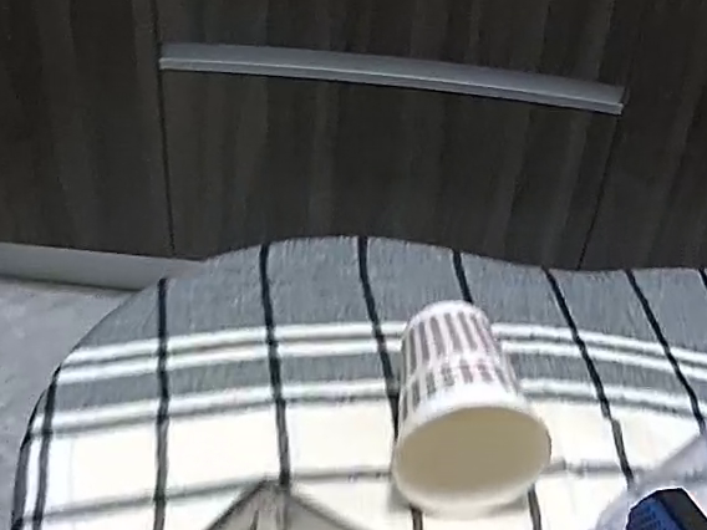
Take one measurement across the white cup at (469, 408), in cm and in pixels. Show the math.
Real span ≈ 6.3 cm
Edge pixels: (400, 402), (538, 415)
Apparent span = sqrt((538 - 400)^2 + (415 - 402)^2) = 139 px
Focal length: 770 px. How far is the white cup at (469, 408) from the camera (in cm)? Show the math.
Depth = focal length * real span / apparent span = 770 * 6.3 / 139 = 34.9 cm
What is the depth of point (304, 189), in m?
1.05
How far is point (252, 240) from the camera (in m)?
1.11
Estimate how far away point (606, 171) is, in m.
0.97
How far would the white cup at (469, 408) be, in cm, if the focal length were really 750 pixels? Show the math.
Depth = focal length * real span / apparent span = 750 * 6.3 / 139 = 34.0 cm
